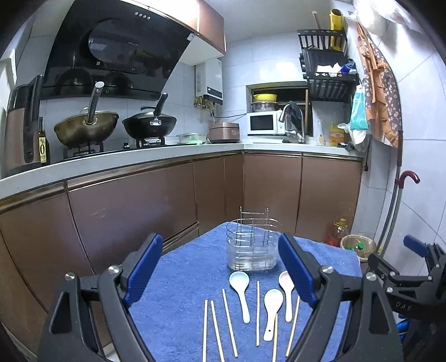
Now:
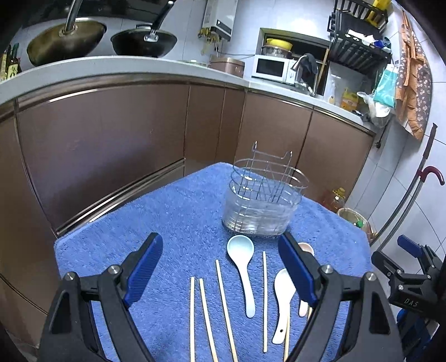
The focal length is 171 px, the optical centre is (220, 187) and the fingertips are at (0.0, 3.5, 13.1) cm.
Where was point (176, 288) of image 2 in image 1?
[195, 307]
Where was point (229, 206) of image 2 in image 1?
[228, 253]
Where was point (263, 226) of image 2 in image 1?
[255, 263]
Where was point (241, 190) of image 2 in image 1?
[234, 242]
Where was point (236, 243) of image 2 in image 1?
[235, 277]
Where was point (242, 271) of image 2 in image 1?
[240, 294]
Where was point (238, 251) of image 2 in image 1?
[237, 281]
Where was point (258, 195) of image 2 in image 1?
[247, 242]
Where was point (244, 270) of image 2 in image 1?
[242, 294]
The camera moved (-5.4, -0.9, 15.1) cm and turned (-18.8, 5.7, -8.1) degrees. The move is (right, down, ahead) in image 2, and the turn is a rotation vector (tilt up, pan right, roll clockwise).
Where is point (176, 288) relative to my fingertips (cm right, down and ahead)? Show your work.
Match in image 1: (195, 307)
Lens distortion: too large to triangulate
Estimated depth ≈ 22.0 cm
Right of the camera ≈ -6.8 cm
Down from the camera ≈ 15.4 cm
Offset = (right, down, depth) − fingertips = (-6.8, 15.4, 22.0) − (0.0, 3.5, 13.1) = (-6.8, 11.9, 8.9) cm
Would the fingertips close on that exact spot? no
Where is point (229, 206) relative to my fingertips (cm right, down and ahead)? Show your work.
Match in image 1: (228, 253)
Lens distortion: small
Corrected for the turn = (228, 253) rotated by (18.8, -5.7, 8.1) degrees = (206, 193)
Disparity in x = 206 − 229 = -23 px
Pixels from centre = 206 − 220 = -14 px
Depth = (focal length × move right − pixels from centre × move ahead) / disparity = (171 × (-5.4) − (-14) × 15.1) / (-23) = (-923.4 − (-211.4)) / (-23) = -712 / (-23) = 31.0 cm
Right of the camera = (x − centre x) × depth / focal length = (229 − 220) × 31.0 / 171 = 1.6 cm
Down from the camera = (y − centre y) × depth / focal length = (206 − 187) × 31.0 / 171 = 3.4 cm
Offset = (right, down, depth) − fingertips = (1.6, 3.4, 31.0) − (0.0, 3.5, 13.1) = (1.6, -0.1, 17.9) cm
Would the fingertips close on that exact spot? no
